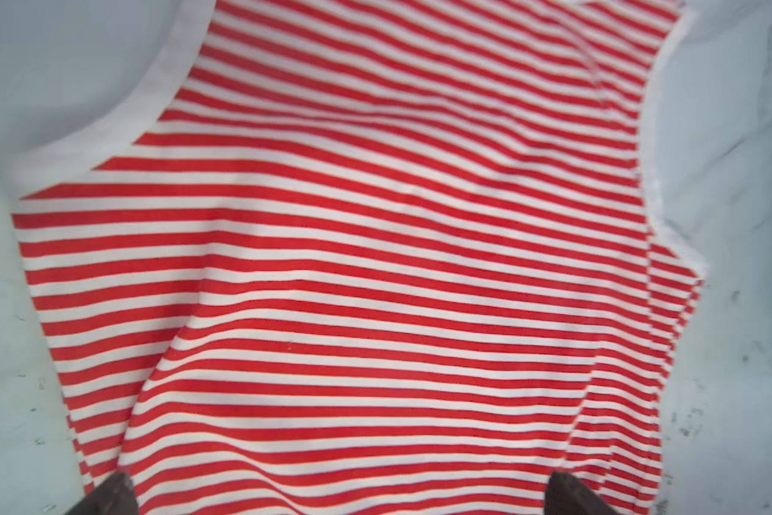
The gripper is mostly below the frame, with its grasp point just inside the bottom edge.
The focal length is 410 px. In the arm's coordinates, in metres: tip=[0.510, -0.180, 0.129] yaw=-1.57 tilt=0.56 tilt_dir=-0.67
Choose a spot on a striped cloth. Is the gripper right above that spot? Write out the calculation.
Striped cloth: pixel (365, 292)
Where the gripper would land: (269, 375)
Gap right in the image ≈ 0.047 m
Gap up in the image ≈ 0.034 m
Image right, in the arm's axes = (cos(yaw), sin(yaw)) = (cos(-1.57), sin(-1.57)) = (0.001, -1.000)
Image up, in the arm's axes = (-sin(yaw), cos(yaw)) = (1.000, 0.001)
Move = gap right · image right + gap up · image up = 0.047 · (0.001, -1.000) + 0.034 · (1.000, 0.001) = (0.034, -0.047) m
New position = tip + move = (0.510, -0.180) + (0.034, -0.047) = (0.544, -0.227) m
Distance to move = √(0.034² + (-0.047)²) = 0.058 m
Lined up (within 0.02 m)? 0.058 ≥ 0.02, so no
